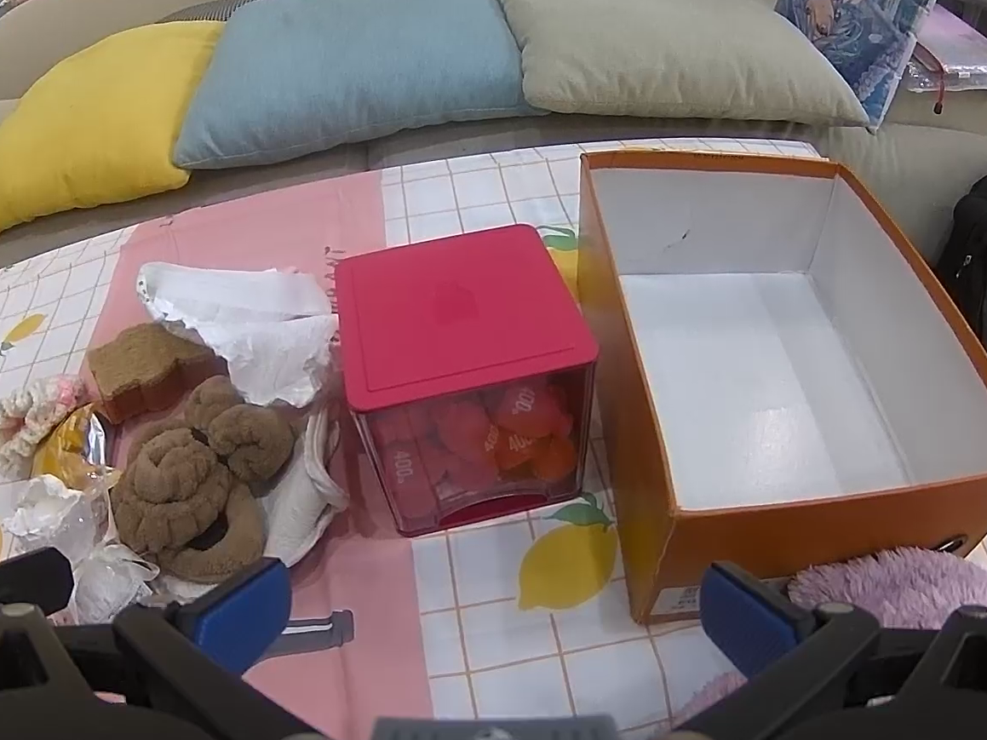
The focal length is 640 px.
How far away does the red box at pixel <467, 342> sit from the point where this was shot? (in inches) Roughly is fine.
12 in
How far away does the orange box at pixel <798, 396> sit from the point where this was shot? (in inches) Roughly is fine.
17 in
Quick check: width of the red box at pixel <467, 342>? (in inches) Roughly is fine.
5 in
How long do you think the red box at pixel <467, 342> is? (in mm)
163 mm
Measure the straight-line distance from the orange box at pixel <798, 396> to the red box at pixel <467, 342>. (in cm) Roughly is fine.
26 cm
